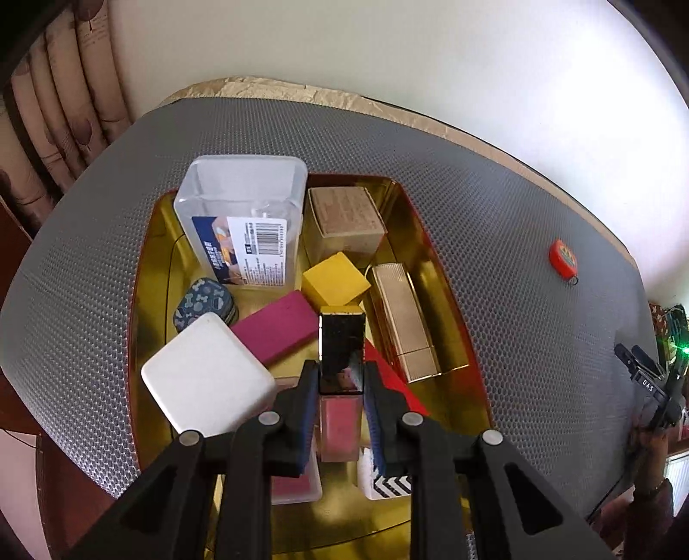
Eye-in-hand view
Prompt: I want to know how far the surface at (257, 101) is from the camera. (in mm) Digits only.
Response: 309

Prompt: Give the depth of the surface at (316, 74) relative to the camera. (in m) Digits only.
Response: 0.343

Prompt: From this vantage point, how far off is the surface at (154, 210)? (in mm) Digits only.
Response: 131

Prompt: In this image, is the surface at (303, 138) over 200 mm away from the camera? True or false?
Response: true

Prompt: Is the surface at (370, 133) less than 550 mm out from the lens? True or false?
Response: true

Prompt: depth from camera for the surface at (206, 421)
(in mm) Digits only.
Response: 89

